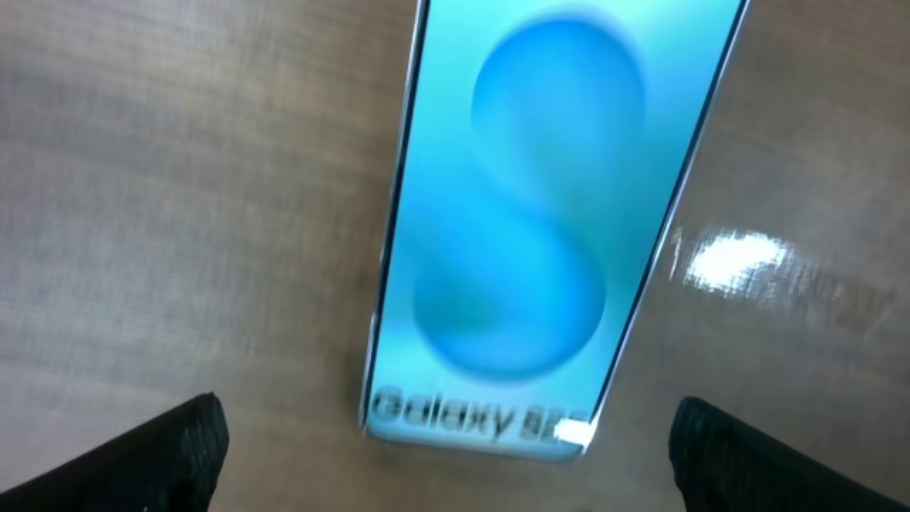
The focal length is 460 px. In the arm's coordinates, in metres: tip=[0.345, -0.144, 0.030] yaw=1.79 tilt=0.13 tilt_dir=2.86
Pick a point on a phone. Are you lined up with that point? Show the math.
Phone: pixel (560, 86)
Going straight down, the gripper lands at: (444, 340)
Offset right in the picture ≈ 0.027 m
Offset up in the picture ≈ 0.065 m
Picture right, in the arm's axes = (cos(yaw), sin(yaw)) = (cos(1.79), sin(1.79)) = (-0.217, 0.976)
Picture up, in the arm's axes = (-sin(yaw), cos(yaw)) = (-0.976, -0.217)
Move = offset right × picture right + offset up × picture up = 0.027 × (-0.217, 0.976) + 0.065 × (-0.976, -0.217) = (-0.069, 0.012) m
New position = tip + move = (0.345, -0.144) + (-0.069, 0.012) = (0.276, -0.132) m
Length of the move = √((-0.069)² + 0.012²) = 0.070 m
Lined up (within 0.02 m)? 0.070 ≥ 0.02, so no
